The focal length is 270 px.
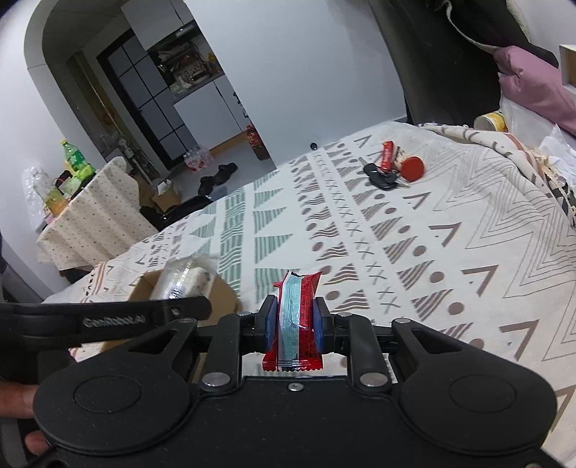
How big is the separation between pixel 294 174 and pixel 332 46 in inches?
43.50

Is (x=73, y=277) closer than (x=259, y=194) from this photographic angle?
No

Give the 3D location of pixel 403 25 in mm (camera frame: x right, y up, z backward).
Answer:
(262, 514, -462)

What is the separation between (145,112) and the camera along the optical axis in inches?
108.16

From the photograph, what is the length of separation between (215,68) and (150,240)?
2556 mm

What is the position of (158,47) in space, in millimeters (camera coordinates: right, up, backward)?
(-1479, 2044, -2076)

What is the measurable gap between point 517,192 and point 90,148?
88.38 inches

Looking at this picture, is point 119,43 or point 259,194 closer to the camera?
point 259,194

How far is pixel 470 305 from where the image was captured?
229mm

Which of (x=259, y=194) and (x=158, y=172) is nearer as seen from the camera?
(x=259, y=194)

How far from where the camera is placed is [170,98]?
2.699m

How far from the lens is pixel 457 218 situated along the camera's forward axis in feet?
1.034

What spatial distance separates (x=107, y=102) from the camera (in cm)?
246.7

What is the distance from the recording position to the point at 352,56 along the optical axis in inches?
49.21

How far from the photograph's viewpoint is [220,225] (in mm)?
606

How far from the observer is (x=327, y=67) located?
1.286 metres

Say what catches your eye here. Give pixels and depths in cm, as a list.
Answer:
- slippery red snack bar [293, 320]: 12.1 cm
- dotted-cloth side table [89, 223]: 82.2 cm

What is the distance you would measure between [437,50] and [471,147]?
12.39 inches
